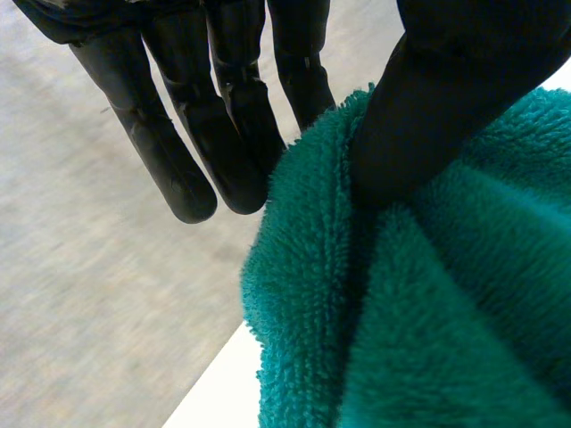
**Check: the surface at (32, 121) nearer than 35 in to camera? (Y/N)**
Y

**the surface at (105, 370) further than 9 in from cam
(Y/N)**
Y

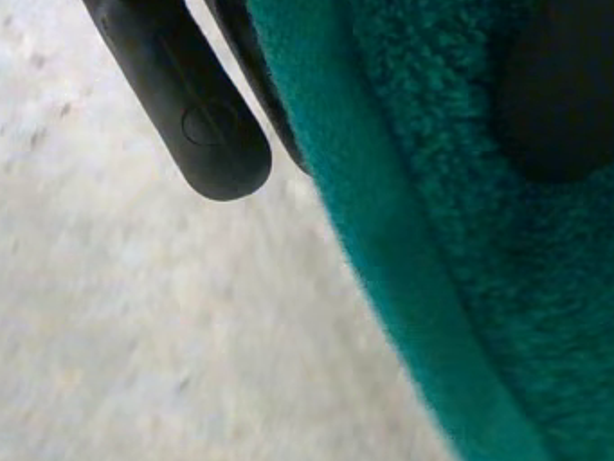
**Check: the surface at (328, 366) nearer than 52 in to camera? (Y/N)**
Y

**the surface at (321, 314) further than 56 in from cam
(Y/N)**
N

